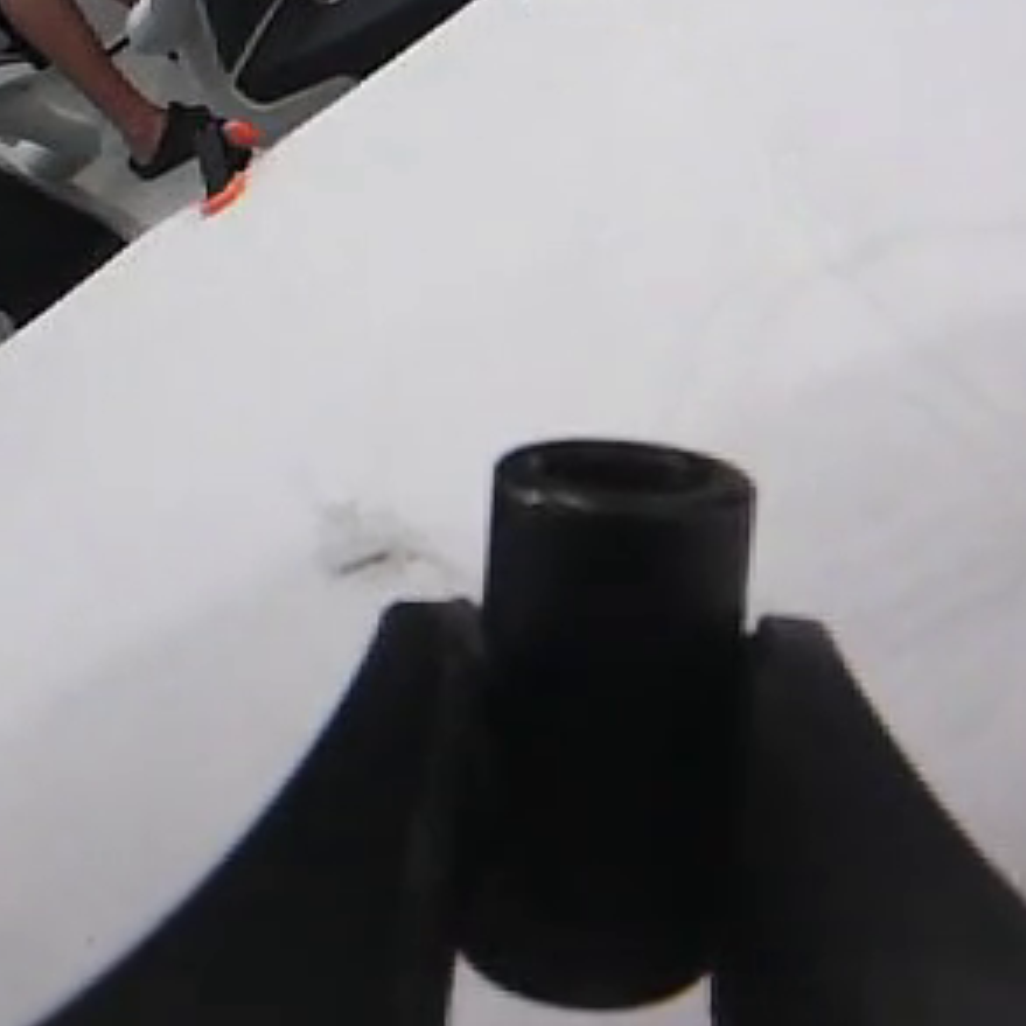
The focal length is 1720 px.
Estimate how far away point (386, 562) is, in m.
0.38
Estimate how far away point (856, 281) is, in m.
0.35
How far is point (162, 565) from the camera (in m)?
0.45
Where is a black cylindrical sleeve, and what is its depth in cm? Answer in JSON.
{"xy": [611, 677], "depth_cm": 11.4}
